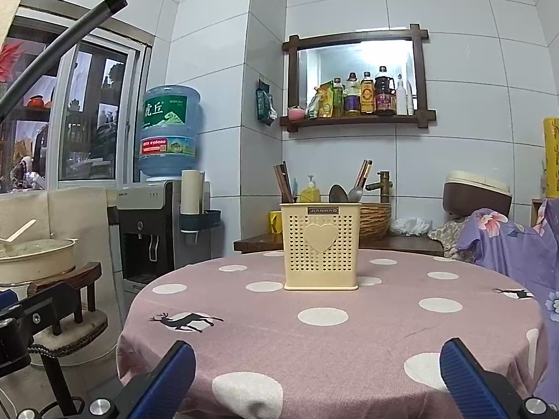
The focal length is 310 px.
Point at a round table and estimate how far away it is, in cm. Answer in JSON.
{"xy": [366, 331], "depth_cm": 36.7}
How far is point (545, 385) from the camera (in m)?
0.614
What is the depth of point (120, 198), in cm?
106.5
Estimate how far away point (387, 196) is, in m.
1.335
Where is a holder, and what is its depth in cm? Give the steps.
Pixel: (321, 246)
Edge pixels: (283, 246), (358, 246)
Span in pixels = 358 - 283 = 75 px
Actual span ≈ 12.9 cm
Depth = focal length * actual span / span in pixels = 310 * 12.9 / 75 = 53.3 cm
